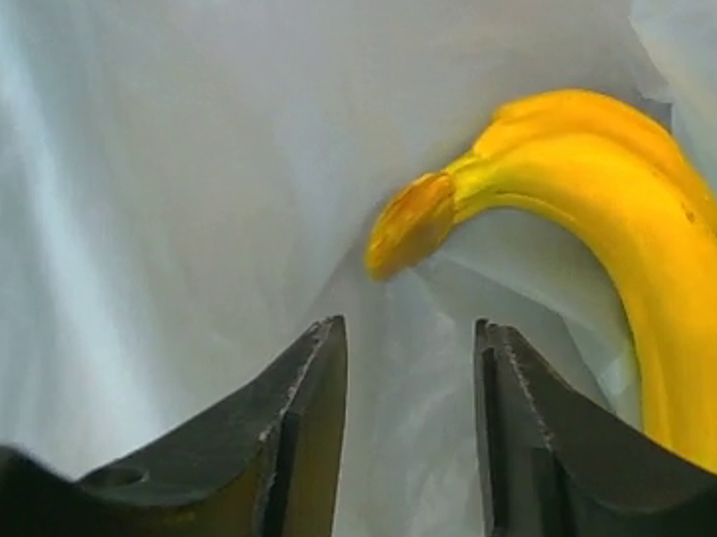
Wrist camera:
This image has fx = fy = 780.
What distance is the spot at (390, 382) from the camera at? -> 314 mm.
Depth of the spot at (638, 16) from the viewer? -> 329 mm.
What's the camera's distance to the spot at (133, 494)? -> 69 mm.
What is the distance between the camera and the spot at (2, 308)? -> 315 mm.
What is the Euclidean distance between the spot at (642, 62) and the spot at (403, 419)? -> 186 mm.
